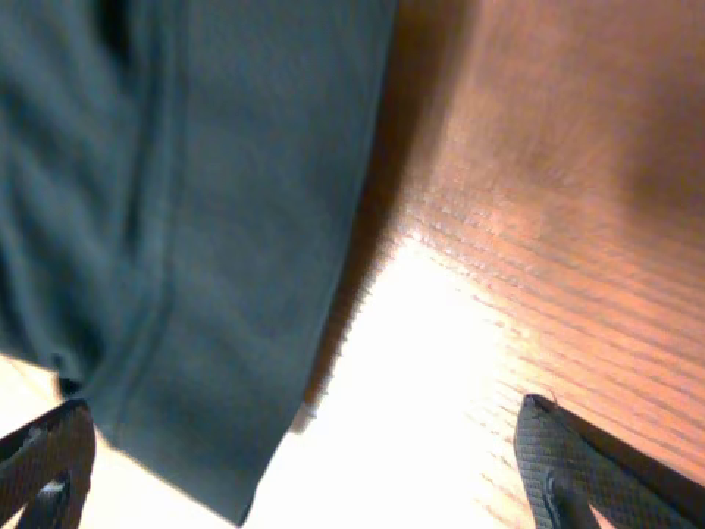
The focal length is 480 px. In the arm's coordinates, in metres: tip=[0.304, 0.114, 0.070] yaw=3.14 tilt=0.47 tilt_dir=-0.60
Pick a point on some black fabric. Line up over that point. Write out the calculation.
Black fabric: at (127, 138)
Going straight down, the gripper lands at: (392, 324)
Gap right in the picture ≈ -0.110 m
Gap up in the picture ≈ 0.068 m
Picture right, in the arm's axes = (cos(yaw), sin(yaw)) = (cos(3.14), sin(3.14)) = (-1.000, 0.002)
Picture up, in the arm's axes = (-sin(yaw), cos(yaw)) = (-0.002, -1.000)
Move = gap right × picture right + gap up × picture up = -0.110 × (-1.000, 0.002) + 0.068 × (-0.002, -1.000) = (0.110, -0.068) m
Goal = tip + move = (0.304, 0.114) + (0.110, -0.068) = (0.414, 0.046) m
Distance to move = √(0.110² + (-0.068)²) = 0.129 m
Lined up already (within 0.02 m)? 0.129 ≥ 0.02, so no
